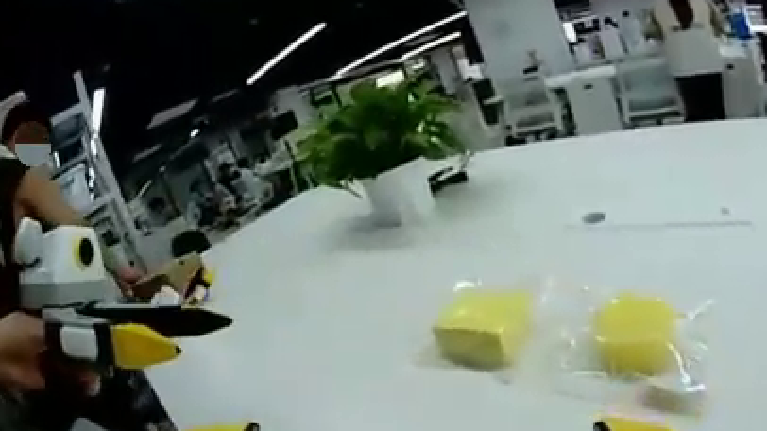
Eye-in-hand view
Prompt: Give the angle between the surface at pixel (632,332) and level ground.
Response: 7°.

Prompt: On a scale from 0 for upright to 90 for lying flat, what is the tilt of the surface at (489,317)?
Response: 89°.

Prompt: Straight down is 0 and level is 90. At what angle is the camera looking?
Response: 75°.

